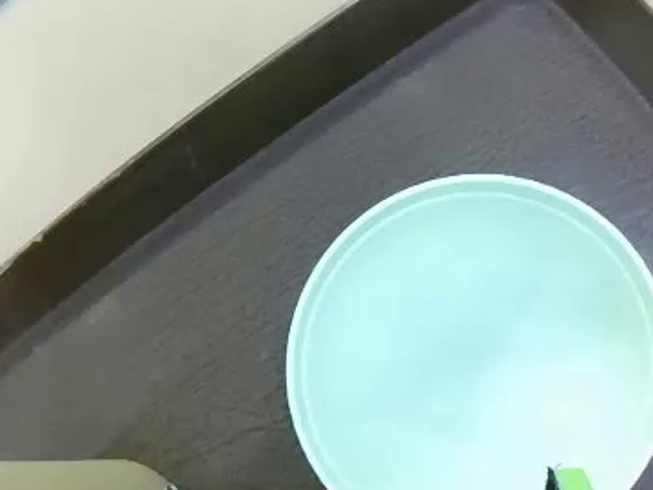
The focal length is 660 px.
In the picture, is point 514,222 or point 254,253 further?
point 254,253

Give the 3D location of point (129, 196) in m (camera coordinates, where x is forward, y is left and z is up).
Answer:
(0.256, 0.079, 0.020)

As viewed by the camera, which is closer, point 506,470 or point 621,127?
point 506,470

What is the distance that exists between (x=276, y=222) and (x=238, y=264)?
0.073ft

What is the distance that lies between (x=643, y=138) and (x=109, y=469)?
239mm

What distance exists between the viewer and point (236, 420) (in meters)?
0.244

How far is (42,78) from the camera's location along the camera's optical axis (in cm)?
30.2

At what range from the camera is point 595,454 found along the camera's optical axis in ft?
0.578

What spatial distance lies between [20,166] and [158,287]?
0.101 meters

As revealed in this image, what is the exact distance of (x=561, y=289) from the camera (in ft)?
0.634

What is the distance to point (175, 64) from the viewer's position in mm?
289

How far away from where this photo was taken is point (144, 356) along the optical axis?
25.6cm

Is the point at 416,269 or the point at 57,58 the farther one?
the point at 57,58

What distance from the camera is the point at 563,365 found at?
19.2 centimetres

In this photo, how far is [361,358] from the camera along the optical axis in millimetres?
203

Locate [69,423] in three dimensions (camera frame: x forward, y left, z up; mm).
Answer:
(257, 109, -74)

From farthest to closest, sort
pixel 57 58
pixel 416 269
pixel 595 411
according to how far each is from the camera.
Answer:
pixel 57 58
pixel 416 269
pixel 595 411

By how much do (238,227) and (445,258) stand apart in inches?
3.69

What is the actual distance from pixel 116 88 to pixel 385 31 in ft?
0.416

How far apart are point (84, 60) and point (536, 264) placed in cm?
23.1

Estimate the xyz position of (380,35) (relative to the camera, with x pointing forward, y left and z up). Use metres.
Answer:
(0.258, -0.021, 0.085)

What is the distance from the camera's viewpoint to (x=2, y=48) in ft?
1.027

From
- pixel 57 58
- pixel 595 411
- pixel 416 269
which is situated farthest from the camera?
pixel 57 58
